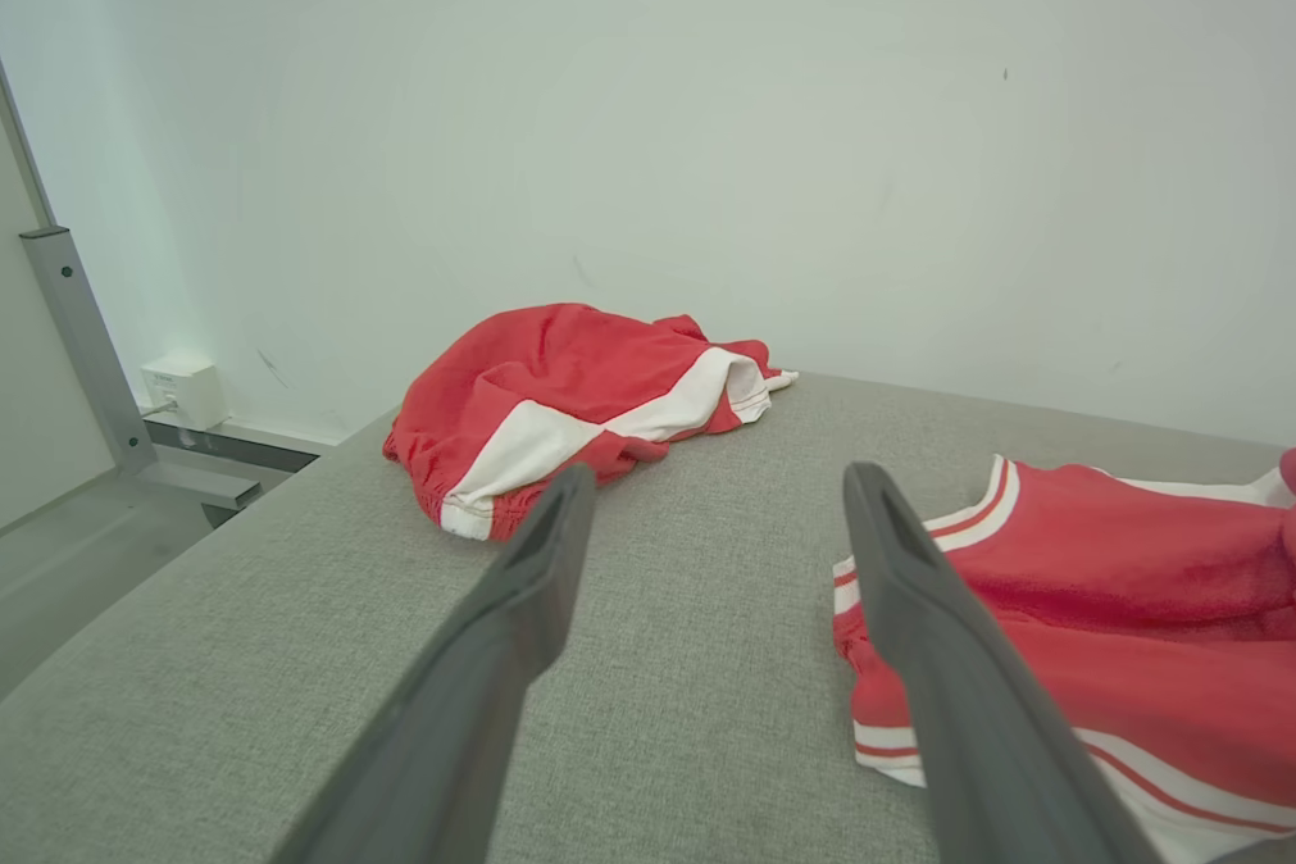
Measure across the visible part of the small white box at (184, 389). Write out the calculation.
Actual size: about 10.3 cm
Endpoints: (174, 356), (196, 428)
Apparent size = sqrt((196 - 174)^2 + (428 - 356)^2) = 75 px
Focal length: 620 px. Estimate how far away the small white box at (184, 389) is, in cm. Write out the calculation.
Depth = focal length * actual size / apparent size = 620 * 10.3 / 75 = 85.1 cm
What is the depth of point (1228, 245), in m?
0.567
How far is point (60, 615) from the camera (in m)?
0.675
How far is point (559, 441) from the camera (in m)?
0.291
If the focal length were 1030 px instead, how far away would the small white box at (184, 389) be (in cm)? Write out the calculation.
Depth = focal length * actual size / apparent size = 1030 * 10.3 / 75 = 141.5 cm
